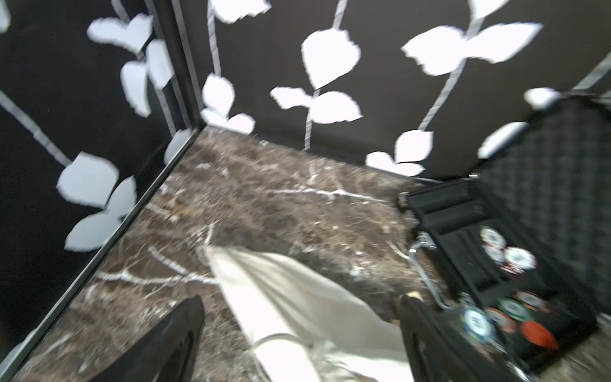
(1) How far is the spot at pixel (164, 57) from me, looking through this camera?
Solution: About 0.428 m.
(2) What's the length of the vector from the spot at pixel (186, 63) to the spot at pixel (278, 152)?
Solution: About 0.263 m.
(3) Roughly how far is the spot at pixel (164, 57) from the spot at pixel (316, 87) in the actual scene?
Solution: I get 0.310 m.
